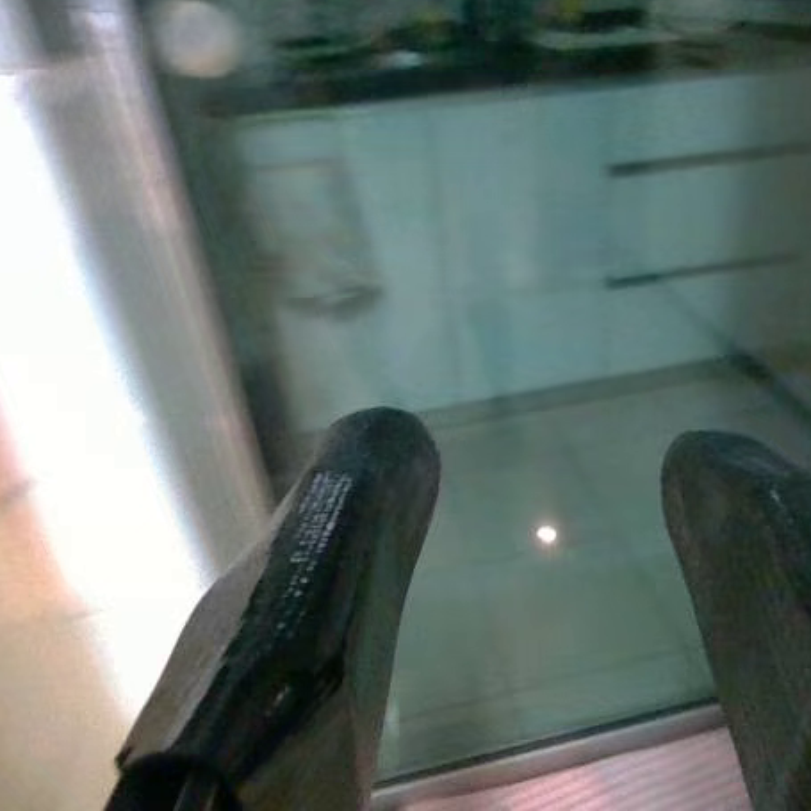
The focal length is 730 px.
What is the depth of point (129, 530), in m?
0.395
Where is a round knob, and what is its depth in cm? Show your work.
Location: (193, 36)
Edge pixels: (154, 38), (243, 38)
Size in the image = 243 - 154 = 89 px
Physical size ≈ 5.2 cm
Distance from the camera = focal length · physical size / size in the image = 730 · 5.2 / 89 = 42.7 cm
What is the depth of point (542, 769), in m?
0.900
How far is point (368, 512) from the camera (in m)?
0.070
